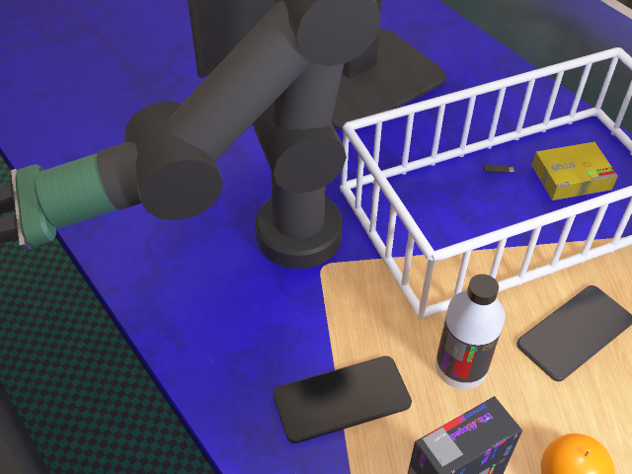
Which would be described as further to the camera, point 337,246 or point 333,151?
point 337,246

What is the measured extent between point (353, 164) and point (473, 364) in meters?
0.385

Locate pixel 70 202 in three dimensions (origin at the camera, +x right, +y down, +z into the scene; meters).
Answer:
(-0.251, -0.035, 0.815)

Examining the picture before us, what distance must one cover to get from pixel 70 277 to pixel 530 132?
141.2 centimetres

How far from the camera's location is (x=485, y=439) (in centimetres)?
68.2

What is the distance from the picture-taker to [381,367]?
0.911 metres

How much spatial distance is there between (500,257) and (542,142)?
0.314 metres

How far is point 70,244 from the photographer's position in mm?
1037

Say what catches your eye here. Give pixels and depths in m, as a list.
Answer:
- bottle (470, 334): 0.821 m

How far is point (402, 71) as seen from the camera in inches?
49.54

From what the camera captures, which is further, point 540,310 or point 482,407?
point 540,310

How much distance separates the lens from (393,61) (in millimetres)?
1274

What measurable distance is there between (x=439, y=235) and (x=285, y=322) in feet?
0.799

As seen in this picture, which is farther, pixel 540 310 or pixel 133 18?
pixel 133 18

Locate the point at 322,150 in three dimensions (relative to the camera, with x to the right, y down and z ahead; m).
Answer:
(0.007, -0.095, 0.875)

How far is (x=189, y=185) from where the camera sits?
80.8 centimetres

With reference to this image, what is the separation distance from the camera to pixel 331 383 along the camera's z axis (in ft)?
2.944

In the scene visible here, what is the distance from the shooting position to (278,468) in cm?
84.1
